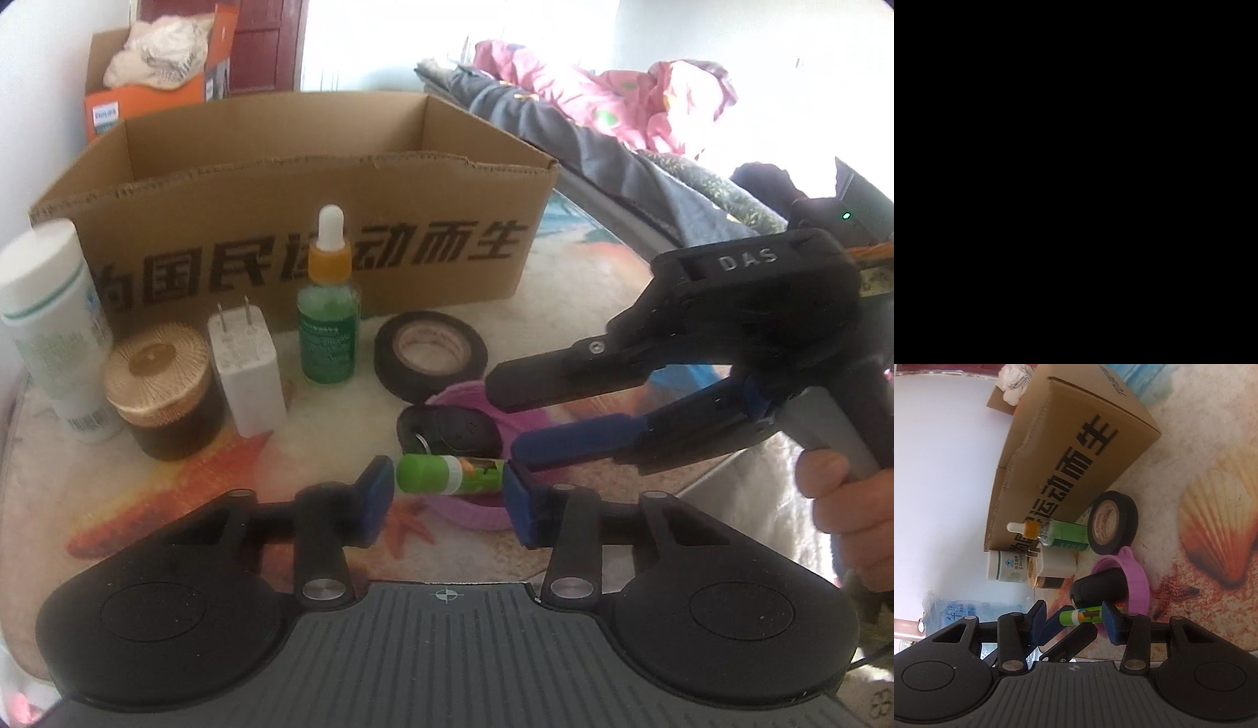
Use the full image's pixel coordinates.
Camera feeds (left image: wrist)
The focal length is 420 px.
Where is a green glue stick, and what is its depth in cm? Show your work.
Location: (448, 476)
Endpoints: (448, 495), (450, 454)
Apparent size = sqrt((450 - 448)**2 + (495 - 454)**2) = 41 px
Actual size ~ 1.5 cm
Depth = focal length * actual size / apparent size = 420 * 1.5 / 41 = 15.4 cm
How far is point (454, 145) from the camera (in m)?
0.330
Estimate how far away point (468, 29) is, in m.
1.599
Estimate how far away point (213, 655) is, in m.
0.039
